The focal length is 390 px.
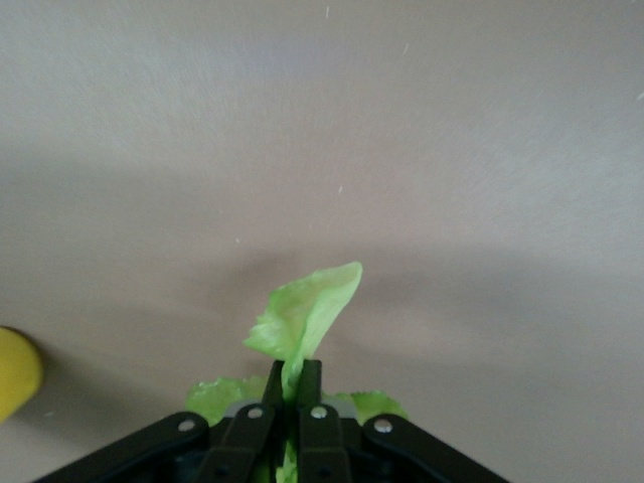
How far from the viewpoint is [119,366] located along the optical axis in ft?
0.68

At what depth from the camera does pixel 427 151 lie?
0.19 meters

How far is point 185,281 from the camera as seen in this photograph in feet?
0.65

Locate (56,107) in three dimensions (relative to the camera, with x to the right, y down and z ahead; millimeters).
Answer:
(-126, -64, 182)

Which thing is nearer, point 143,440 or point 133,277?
point 143,440

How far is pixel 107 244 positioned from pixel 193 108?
0.08m

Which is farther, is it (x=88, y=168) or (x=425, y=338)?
(x=425, y=338)

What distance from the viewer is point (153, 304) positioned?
201 mm

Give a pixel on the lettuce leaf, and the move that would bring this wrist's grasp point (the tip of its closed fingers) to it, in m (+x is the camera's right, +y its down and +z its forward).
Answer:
(306,306), offset (0.003, -0.034, -0.007)

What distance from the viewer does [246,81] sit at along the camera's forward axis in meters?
0.18

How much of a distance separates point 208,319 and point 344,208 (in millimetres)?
91

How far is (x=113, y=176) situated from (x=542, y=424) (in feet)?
0.89

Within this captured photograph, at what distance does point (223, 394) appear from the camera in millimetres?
148

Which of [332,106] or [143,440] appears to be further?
[332,106]

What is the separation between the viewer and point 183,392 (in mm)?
211

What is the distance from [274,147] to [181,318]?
0.10m

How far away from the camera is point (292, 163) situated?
19.1 centimetres

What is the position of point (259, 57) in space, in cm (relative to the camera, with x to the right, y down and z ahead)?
(-3.1, -8.7, 18.1)
